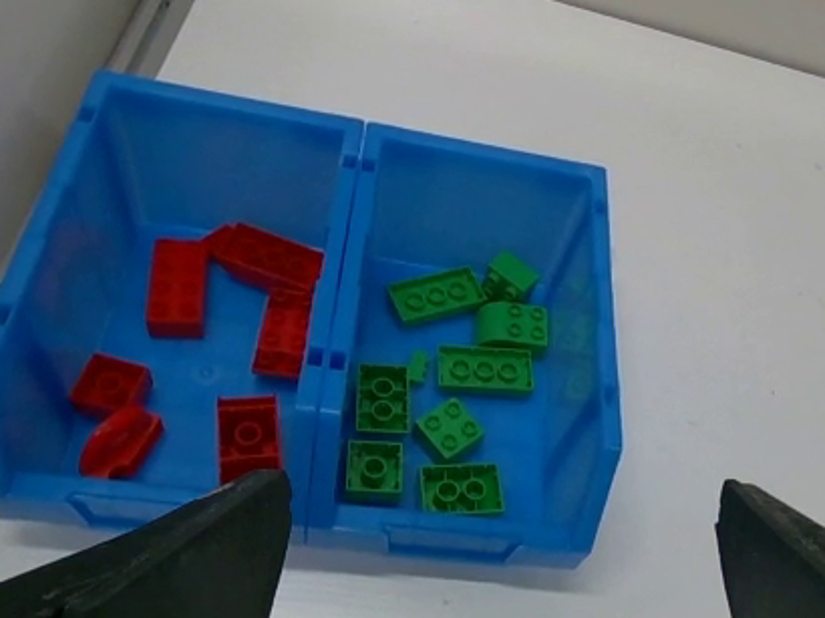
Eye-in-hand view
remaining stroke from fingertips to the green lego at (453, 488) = 17.6 centimetres
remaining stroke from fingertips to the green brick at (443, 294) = 31.9 centimetres
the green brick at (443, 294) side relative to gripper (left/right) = left
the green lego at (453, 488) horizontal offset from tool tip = left by 4.1 centimetres
